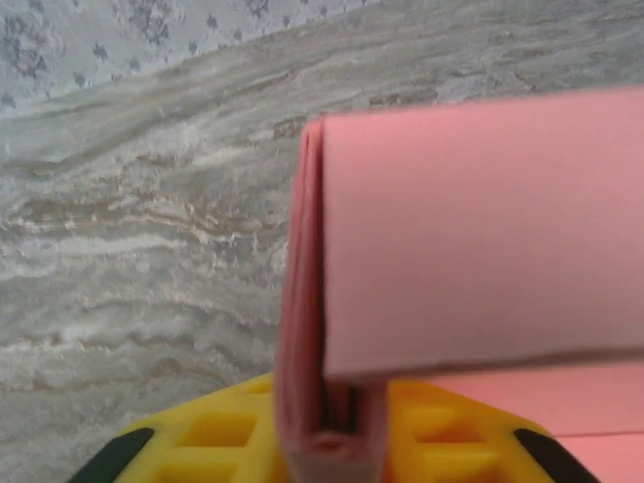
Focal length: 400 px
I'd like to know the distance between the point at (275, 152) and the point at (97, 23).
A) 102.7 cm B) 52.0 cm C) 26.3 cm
C)
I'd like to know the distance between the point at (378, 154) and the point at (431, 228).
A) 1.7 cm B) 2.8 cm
A)
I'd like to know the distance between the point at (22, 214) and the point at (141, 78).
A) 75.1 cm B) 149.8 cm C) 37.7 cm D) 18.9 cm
D)
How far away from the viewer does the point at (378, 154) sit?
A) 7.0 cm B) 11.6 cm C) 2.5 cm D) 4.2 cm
A)
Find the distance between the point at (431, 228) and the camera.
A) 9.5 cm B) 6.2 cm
B)
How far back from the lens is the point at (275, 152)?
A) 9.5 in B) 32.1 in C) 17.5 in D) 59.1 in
A)
